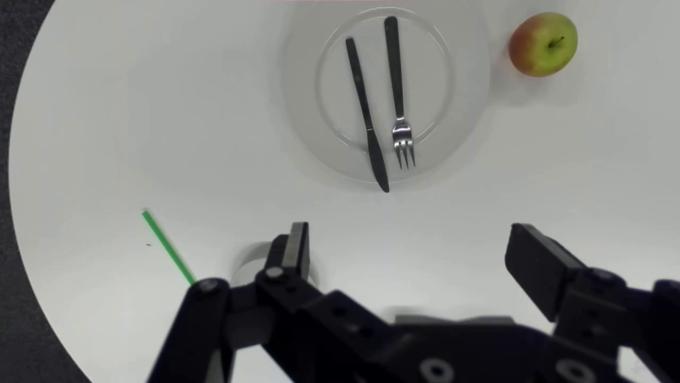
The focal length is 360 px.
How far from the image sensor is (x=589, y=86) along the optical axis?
1.518 ft

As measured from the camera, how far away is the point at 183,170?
0.533m

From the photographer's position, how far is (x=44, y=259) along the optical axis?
0.607m

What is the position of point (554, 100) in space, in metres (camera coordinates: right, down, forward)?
(0.285, -0.117, 0.471)

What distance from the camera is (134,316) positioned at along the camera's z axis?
2.103 ft

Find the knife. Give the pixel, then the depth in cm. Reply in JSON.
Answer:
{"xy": [364, 101], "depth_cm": 47.2}

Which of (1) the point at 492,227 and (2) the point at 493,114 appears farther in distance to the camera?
(1) the point at 492,227

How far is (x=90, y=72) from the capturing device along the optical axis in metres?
0.489

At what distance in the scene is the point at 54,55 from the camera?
19.02 inches

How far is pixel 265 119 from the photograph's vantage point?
500mm

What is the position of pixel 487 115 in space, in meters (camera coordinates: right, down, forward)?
(0.203, -0.101, 0.483)

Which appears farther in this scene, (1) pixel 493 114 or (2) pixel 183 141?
(2) pixel 183 141

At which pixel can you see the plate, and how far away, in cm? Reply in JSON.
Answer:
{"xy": [301, 90], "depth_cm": 46.9}

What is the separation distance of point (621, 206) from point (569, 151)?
11.8cm

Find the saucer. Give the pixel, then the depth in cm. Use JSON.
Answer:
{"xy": [245, 269], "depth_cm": 57.8}

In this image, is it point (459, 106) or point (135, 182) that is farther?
point (135, 182)

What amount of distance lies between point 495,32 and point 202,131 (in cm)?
40.4

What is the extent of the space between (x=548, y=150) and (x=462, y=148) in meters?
0.115

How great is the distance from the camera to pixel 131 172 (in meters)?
0.538

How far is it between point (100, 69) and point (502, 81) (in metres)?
0.529
